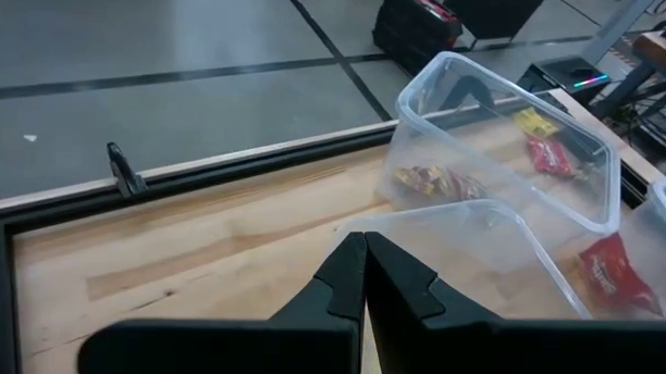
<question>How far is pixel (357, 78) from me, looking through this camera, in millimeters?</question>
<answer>Around 2299 mm.</answer>
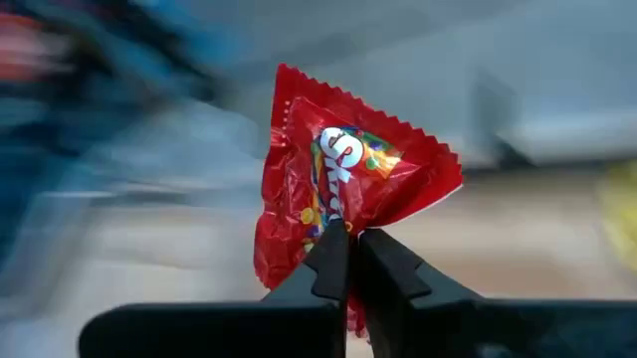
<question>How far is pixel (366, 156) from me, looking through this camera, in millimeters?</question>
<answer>Around 106 mm.</answer>
